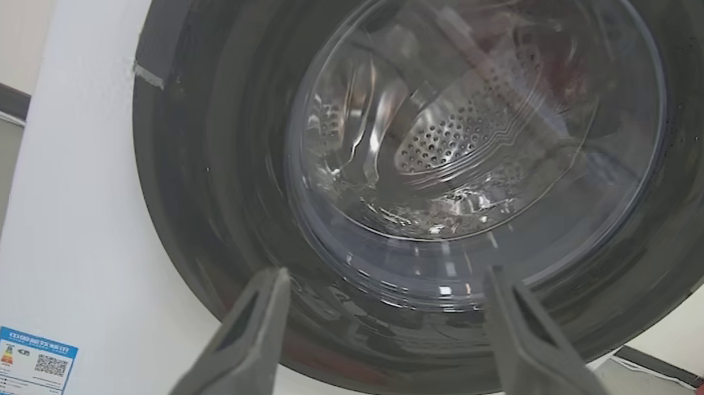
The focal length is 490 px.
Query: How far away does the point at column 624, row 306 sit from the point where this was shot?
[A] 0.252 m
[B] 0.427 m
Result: B
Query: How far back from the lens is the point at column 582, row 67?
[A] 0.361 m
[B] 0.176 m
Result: A
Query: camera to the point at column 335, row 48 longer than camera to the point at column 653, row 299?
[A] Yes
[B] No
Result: B
